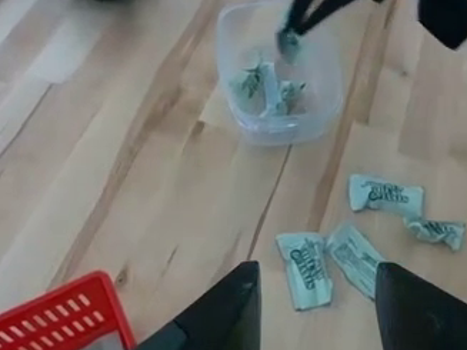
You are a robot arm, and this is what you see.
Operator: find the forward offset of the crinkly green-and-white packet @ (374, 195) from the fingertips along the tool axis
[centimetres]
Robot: around 25.3cm
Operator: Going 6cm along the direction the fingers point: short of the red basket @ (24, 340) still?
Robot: yes
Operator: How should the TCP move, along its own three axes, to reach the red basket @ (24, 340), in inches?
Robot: 6.7in left, 5.0in down, 5.7in forward
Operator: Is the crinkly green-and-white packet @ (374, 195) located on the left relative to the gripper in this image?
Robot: no
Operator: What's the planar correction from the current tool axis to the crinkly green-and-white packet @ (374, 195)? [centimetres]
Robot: 6.6cm right, 6.6cm down
